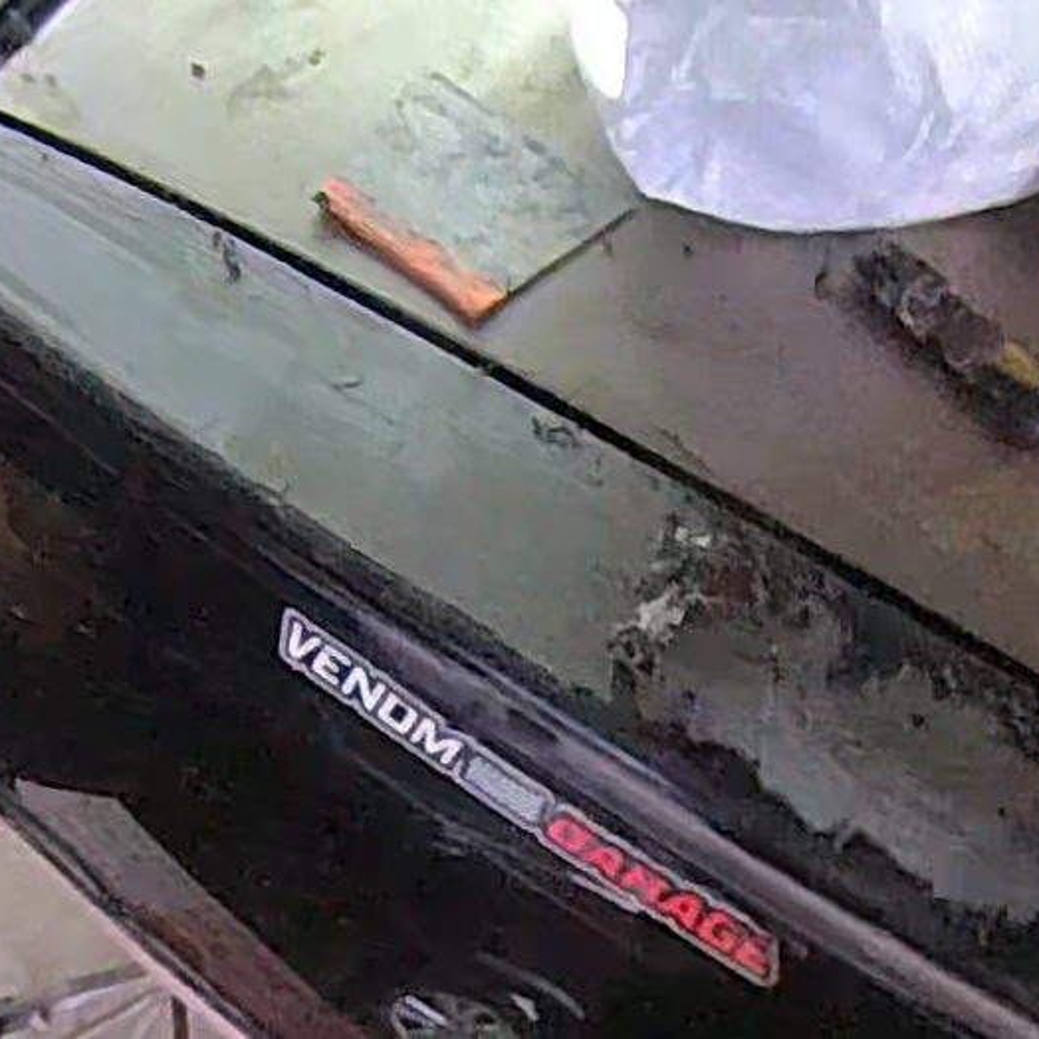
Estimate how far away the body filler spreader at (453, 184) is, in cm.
67.0
